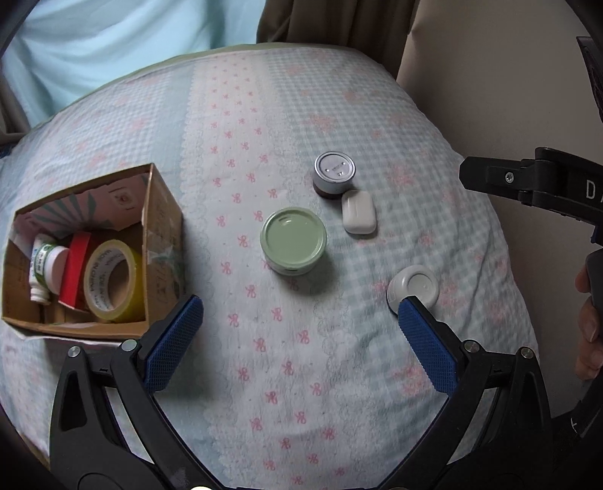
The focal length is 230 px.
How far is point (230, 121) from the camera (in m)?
0.349
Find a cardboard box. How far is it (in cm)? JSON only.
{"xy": [162, 241], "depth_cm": 19.5}
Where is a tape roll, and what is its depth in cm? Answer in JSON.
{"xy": [109, 283], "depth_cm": 22.2}
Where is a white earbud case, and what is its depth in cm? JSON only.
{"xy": [359, 216], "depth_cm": 28.0}
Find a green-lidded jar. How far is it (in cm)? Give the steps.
Position in the image: (293, 239)
Edge pixels: (260, 241), (326, 241)
Apparent size = 326 - 260 = 66 px
Actual size: about 6.8 cm
Depth = focal length * actual size / apparent size = 230 * 6.8 / 66 = 23.7 cm
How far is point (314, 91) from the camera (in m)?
0.406
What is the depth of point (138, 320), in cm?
20.1
